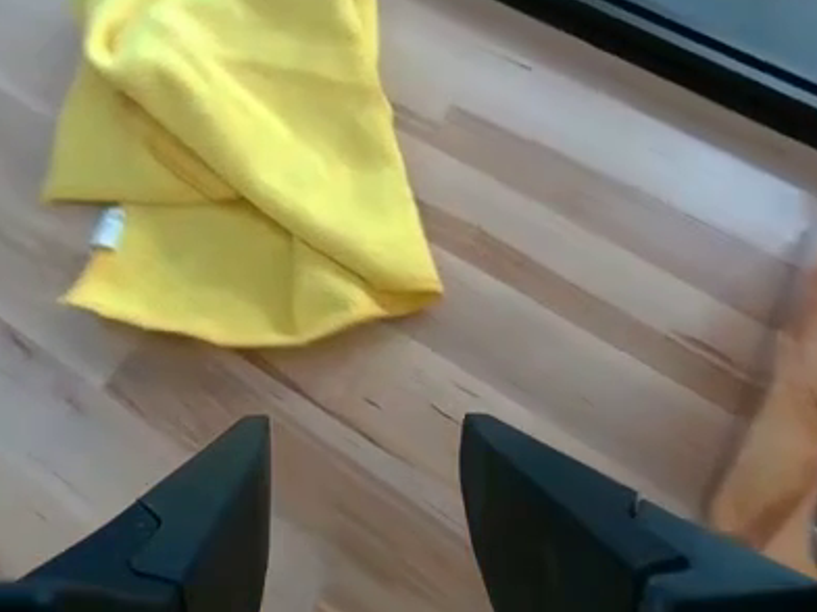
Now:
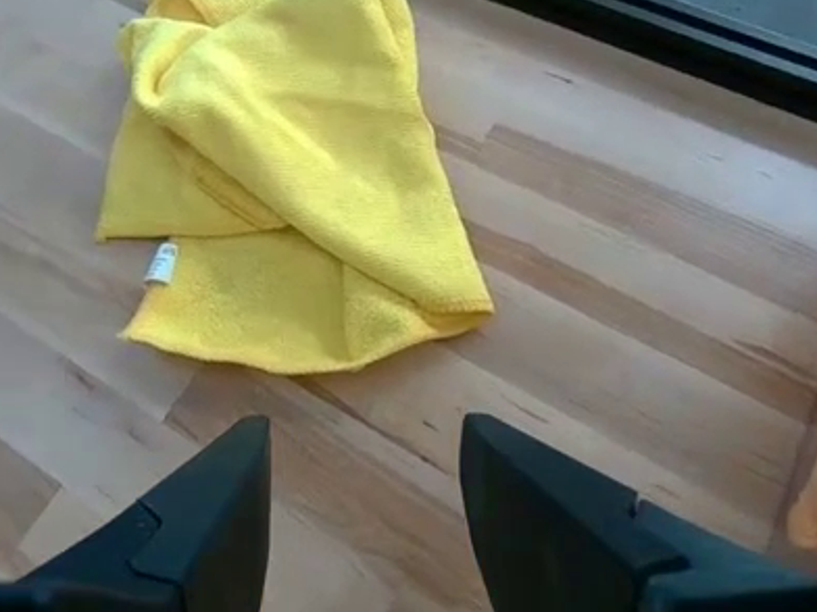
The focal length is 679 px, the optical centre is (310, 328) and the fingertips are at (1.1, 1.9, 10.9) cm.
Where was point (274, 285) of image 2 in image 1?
[223, 256]
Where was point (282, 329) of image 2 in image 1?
[229, 302]
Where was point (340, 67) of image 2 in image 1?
[299, 38]
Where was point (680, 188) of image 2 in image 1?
[628, 179]
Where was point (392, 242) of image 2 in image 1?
[345, 219]
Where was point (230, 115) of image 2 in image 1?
[185, 80]
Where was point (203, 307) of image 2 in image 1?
[149, 275]
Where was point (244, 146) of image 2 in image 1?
[199, 113]
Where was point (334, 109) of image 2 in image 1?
[291, 80]
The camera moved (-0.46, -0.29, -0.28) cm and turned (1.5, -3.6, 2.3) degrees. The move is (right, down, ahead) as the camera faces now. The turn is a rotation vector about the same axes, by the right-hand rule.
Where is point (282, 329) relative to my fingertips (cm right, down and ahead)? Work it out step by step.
Match in image 1: (229, 302)
Lens distortion: small
Without the rotation = (229, 302) rotated by (-1.5, 3.6, -2.3) degrees = (271, 322)
Disparity in x = 271 − 282 = -11 px
Pixels from centre = 271 − 310 = -39 px
Depth = (focal length × move right − pixels from centre × move ahead) ÷ disparity = (679 × (-0.46) − (-39) × (-0.28)) ÷ (-11) = (-312.34 − 10.92) ÷ (-11) = -323.26 ÷ (-11) = 29.4 cm
Right of the camera = (x − centre x) × depth ÷ focal length = (282 − 310) × 29.4 ÷ 679 = -1.2 cm
Down from the camera = (y − centre y) × depth ÷ focal length = (329 − 328) × 29.4 ÷ 679 = 0.0 cm
Offset = (right, down, depth) − fingertips = (-1.2, 0.0, 29.4) − (1.1, 1.9, 10.9) = (-2.3, -1.9, 18.5) cm
Between the fingers? no
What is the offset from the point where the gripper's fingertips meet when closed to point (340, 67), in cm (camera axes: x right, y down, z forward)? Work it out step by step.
Match in image 1: (299, 38)
Lens distortion: small
Without the rotation = (299, 38) rotated by (-1.5, 3.6, -2.3) degrees = (330, 58)
Disparity in x = 330 − 340 = -10 px
Pixels from centre = 330 − 310 = 20 px
Depth = (focal length × move right − pixels from centre × move ahead) ÷ disparity = (679 × (-0.46) − 20 × (-0.28)) ÷ (-10) = (-312.34 − (-5.6)) ÷ (-10) = -306.74 ÷ (-10) = 30.7 cm
Right of the camera = (x − centre x) × depth ÷ focal length = (340 − 310) × 30.7 ÷ 679 = 1.4 cm
Down from the camera = (y − centre y) × depth ÷ focal length = (67 − 328) × 30.7 ÷ 679 = -11.8 cm
Offset = (right, down, depth) − fingertips = (1.4, -11.8, 30.7) − (1.1, 1.9, 10.9) = (0.3, -13.7, 19.8) cm
Between the fingers? no
